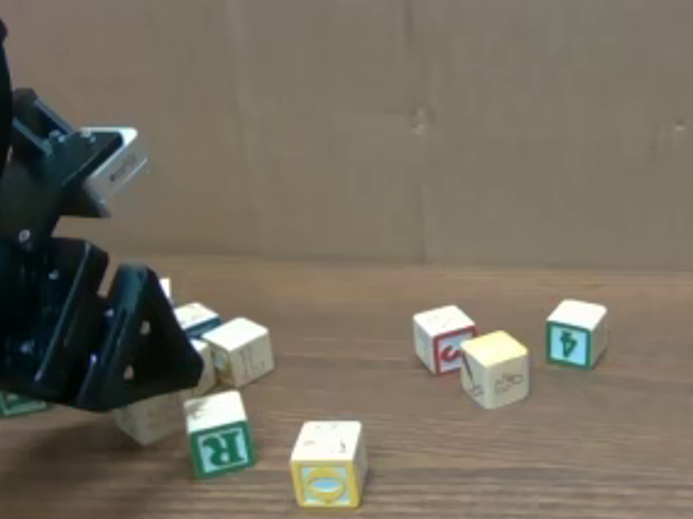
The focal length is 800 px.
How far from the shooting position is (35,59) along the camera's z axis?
705mm

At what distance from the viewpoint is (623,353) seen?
48.2 centimetres

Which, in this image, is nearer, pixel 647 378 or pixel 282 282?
pixel 647 378

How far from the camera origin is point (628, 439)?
0.402 metres

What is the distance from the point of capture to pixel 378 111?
61.5 cm

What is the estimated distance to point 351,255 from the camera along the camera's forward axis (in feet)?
2.205

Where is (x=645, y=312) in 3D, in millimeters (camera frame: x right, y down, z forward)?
(209, 36, 531)

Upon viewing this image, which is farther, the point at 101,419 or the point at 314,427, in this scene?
the point at 101,419

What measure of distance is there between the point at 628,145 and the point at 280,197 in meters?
0.282

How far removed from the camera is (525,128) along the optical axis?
0.581m

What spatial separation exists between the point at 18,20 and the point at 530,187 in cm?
43.8

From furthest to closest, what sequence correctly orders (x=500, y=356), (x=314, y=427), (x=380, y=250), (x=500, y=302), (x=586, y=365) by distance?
(x=380, y=250)
(x=500, y=302)
(x=586, y=365)
(x=500, y=356)
(x=314, y=427)

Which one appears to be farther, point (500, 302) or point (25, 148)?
point (500, 302)

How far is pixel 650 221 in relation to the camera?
575 millimetres

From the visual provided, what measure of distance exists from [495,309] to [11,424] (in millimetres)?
315

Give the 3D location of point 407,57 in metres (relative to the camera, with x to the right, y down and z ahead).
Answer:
(0.047, -0.148, 0.591)

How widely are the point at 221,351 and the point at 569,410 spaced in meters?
0.209

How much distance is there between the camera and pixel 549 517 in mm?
355

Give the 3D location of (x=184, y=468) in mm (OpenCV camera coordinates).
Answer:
(-83, 110, 428)

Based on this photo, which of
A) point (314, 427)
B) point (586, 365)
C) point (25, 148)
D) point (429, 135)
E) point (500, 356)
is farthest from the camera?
point (429, 135)

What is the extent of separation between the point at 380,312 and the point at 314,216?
0.128 m

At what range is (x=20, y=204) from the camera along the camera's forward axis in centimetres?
36.5

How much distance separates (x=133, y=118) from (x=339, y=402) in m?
0.342
